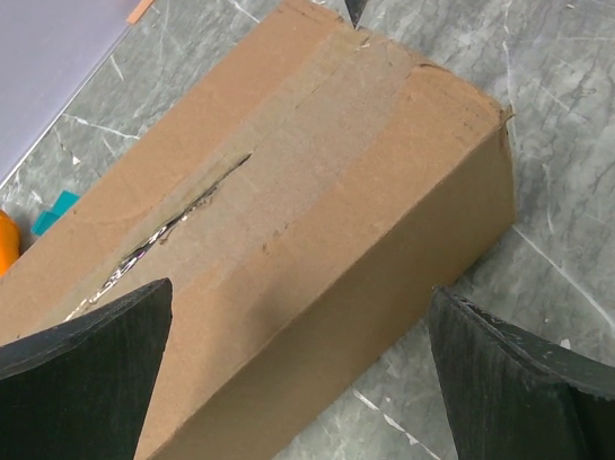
Q1. Point to the ragged slit. If something is missing from the image, reply "skip".
A1. 183,211

